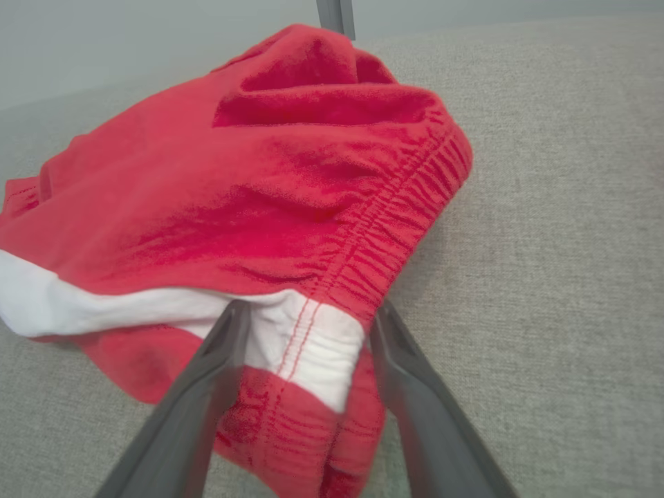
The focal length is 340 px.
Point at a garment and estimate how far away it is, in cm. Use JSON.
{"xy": [261, 189], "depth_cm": 10.6}
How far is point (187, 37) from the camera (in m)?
0.65
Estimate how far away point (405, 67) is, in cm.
24.7
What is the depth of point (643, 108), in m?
0.17
